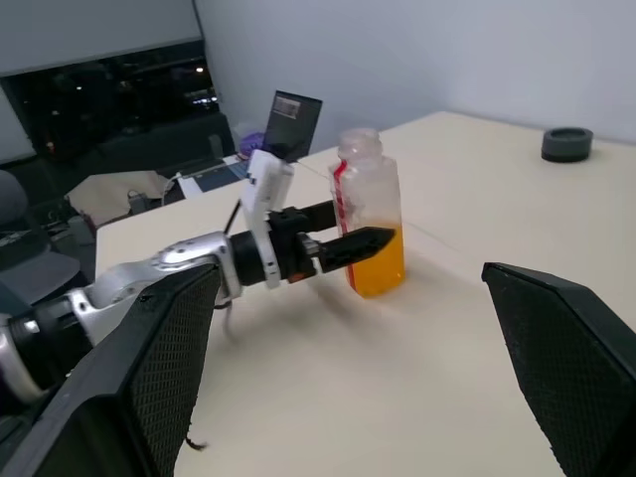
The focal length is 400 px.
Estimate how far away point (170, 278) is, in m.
0.09
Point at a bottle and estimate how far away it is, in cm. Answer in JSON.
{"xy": [365, 183], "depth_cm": 34.2}
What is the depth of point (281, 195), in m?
0.32
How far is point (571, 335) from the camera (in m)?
0.07
